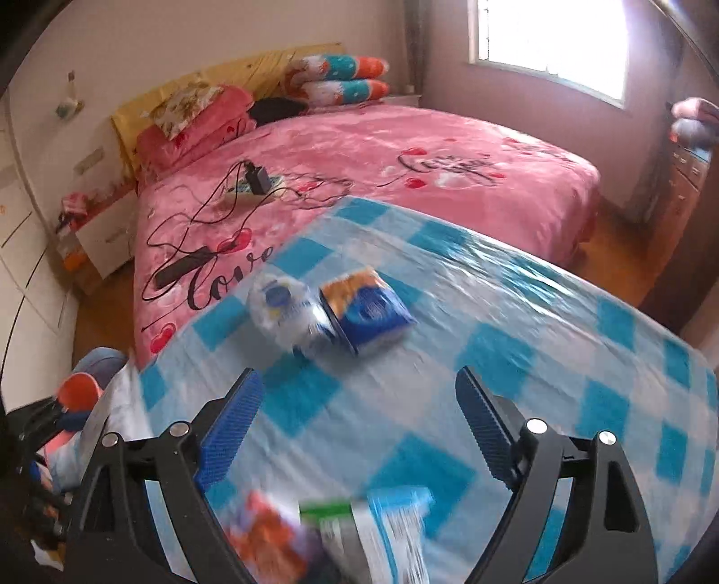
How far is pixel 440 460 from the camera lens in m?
0.150

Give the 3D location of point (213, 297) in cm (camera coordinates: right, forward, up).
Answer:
(-24.3, 40.7, 0.0)

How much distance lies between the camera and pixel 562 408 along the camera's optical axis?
0.513 ft

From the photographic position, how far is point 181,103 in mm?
956

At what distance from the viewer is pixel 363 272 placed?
0.824 ft

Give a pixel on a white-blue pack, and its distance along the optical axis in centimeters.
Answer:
(288,310), 21.9 centimeters

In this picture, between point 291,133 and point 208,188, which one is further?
point 291,133

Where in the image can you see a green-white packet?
(387, 530)

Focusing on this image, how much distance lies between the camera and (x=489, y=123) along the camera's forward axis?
4.020ft

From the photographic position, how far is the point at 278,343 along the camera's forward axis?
0.212m

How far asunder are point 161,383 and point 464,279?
30.6 centimetres

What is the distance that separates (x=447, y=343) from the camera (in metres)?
0.210

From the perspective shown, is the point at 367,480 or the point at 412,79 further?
the point at 412,79

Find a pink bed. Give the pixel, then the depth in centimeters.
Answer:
(405, 153), 76.8 centimeters

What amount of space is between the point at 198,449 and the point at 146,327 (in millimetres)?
444

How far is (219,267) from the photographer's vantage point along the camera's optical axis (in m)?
0.469

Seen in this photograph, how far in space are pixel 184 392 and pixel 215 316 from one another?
0.086m

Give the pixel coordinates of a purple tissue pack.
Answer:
(270, 544)

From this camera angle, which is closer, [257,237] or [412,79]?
[257,237]

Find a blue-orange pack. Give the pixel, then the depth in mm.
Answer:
(366, 310), 219 mm

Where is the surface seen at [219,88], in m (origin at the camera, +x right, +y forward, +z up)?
(-0.768, 1.024, 1.125)
